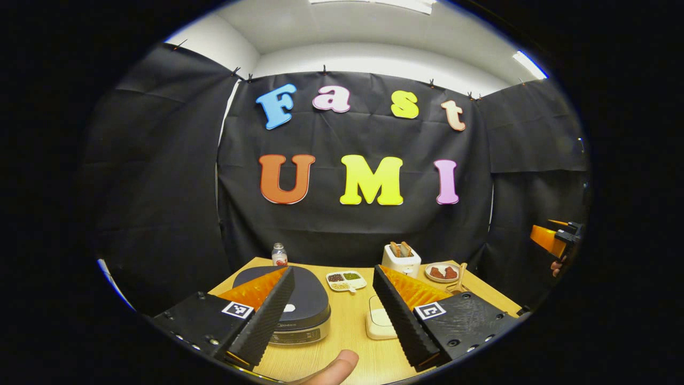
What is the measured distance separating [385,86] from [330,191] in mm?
806

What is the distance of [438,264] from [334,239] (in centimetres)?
54.3

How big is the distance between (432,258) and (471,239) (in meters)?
0.255

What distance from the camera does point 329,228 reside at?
81.9 centimetres

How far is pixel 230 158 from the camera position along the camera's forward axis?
0.801 m

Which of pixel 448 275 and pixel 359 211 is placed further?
pixel 359 211

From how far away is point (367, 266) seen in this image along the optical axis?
0.818m

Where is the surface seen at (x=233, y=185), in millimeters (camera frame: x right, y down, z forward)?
(-585, -43, 801)

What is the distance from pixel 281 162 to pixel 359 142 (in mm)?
417

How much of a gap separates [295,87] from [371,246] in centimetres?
111.8

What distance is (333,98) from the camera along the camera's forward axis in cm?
83.0

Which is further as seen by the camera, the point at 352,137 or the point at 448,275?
the point at 352,137

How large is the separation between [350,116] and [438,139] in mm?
526

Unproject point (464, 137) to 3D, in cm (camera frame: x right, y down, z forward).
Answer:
(75.1, -38.0, 78.7)

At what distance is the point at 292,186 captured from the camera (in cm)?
82.3

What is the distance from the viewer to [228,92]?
71.1 cm

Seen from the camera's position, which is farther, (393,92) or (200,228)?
(393,92)

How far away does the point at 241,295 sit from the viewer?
0.244 feet

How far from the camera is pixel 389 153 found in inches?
32.91

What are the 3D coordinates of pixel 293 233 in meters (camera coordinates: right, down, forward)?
(-0.237, 0.234, 0.811)

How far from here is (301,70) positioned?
0.834m
